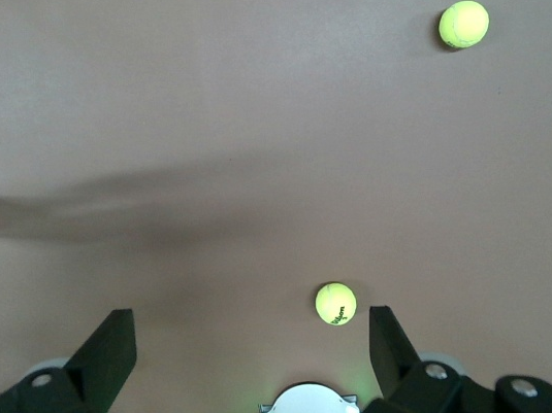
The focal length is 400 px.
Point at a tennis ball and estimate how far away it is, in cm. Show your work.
Location: (465, 20)
Edge pixels: (440, 24), (488, 24)
Apparent span = 488 − 440 = 48 px
Actual span ≈ 6.5 cm
Depth = focal length × actual span / apparent span = 400 × 6.5 / 48 = 54.2 cm
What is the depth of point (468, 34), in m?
0.57
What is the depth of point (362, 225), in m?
0.68
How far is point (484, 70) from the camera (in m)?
0.62
